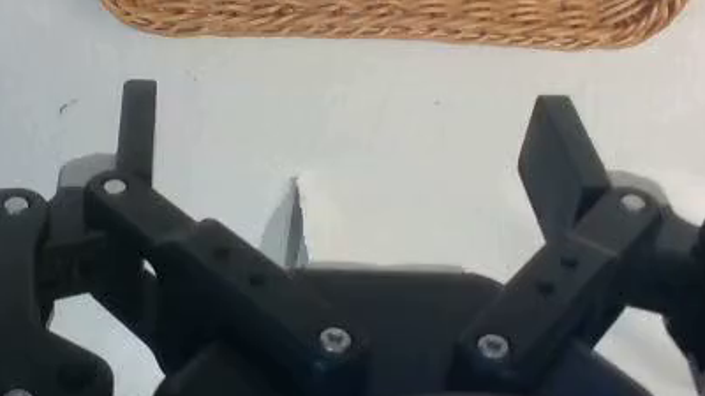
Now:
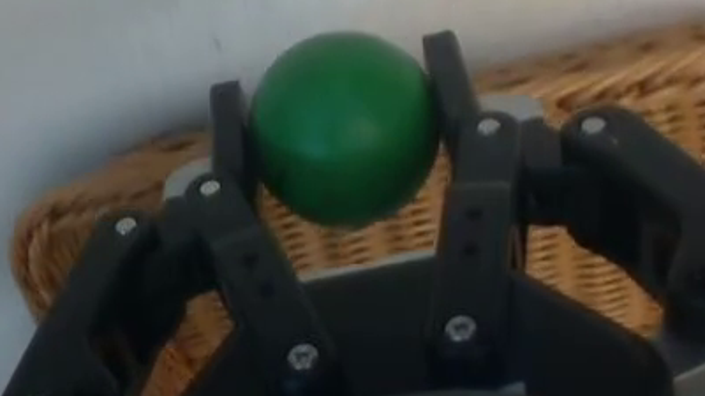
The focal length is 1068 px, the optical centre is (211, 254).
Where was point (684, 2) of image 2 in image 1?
out of view
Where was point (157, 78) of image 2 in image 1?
out of view
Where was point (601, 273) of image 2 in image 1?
out of view
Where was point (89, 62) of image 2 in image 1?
out of view
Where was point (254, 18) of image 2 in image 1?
out of view
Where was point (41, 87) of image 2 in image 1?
out of view
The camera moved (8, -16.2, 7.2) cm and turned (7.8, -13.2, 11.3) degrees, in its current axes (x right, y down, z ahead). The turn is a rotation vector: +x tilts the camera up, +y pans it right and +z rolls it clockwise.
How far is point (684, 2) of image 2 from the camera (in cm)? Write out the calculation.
In image 1: out of view, so can't triangulate
Depth ~ 38.1 cm
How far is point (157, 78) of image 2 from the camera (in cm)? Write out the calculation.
In image 1: out of view, so can't triangulate
Depth ~ 40.9 cm
